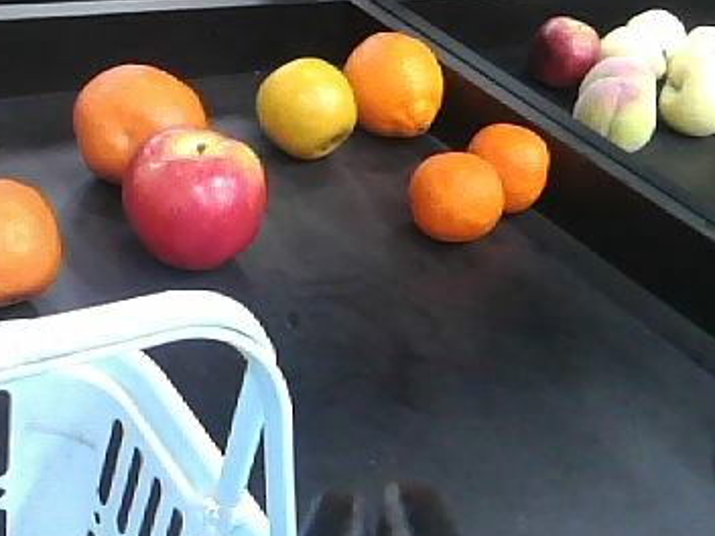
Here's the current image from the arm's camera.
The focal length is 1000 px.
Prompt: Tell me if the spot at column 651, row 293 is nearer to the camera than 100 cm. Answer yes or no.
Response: Yes.

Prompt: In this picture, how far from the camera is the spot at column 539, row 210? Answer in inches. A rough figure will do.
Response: About 35 in.

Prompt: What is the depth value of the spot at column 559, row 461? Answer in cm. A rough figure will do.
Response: About 63 cm.

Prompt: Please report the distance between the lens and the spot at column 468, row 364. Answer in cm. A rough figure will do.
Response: About 69 cm.

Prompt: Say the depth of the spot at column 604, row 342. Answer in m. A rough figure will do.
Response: About 0.75 m.

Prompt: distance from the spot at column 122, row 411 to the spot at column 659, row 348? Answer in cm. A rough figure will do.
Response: About 49 cm.

